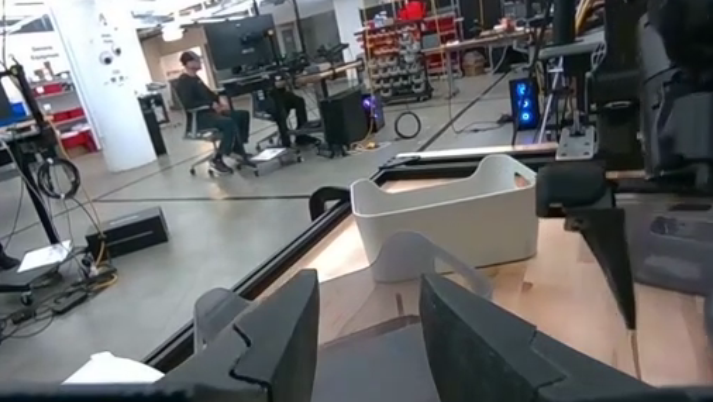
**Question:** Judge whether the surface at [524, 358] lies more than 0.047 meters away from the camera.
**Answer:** yes

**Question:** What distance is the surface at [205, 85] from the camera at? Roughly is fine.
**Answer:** about 3.9 meters

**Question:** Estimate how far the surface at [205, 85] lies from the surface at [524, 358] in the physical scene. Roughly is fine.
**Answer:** about 4.2 meters

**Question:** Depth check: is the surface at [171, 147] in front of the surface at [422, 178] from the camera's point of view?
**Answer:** no

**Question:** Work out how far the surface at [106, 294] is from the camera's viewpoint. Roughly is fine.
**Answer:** about 2.4 meters

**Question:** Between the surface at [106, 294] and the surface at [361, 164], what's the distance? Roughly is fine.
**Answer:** about 1.9 meters

